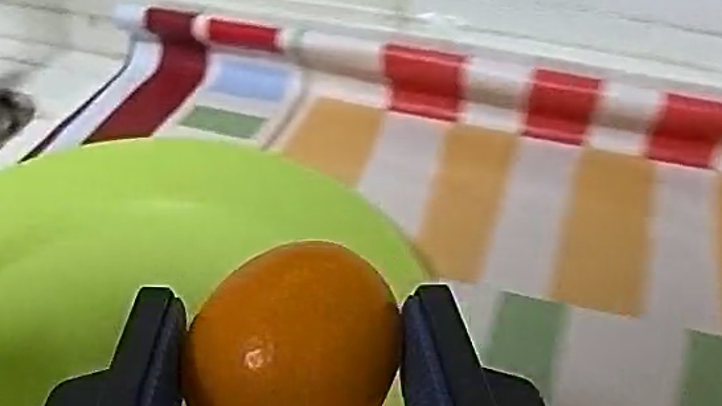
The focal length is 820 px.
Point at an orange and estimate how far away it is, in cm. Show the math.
Pixel: (292, 351)
Opposite edges: (199, 309), (386, 396)
Span in the image = √((386 - 199)² + (396 - 309)²) = 206 px
True span ≈ 2.9 cm
Distance = focal length × true span / span in the image = 820 × 2.9 / 206 = 11.5 cm
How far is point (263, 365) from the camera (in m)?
0.105
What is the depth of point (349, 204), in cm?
33.0
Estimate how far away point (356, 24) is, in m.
0.412
